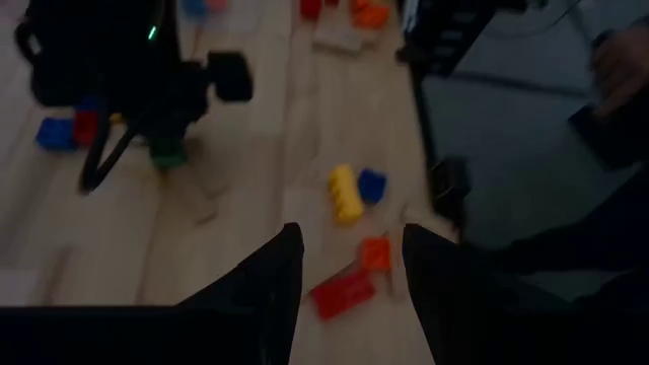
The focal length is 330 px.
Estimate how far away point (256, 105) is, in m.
0.448
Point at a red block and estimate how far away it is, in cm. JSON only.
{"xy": [346, 290], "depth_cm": 34.5}
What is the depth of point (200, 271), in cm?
34.3
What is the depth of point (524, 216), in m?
1.501
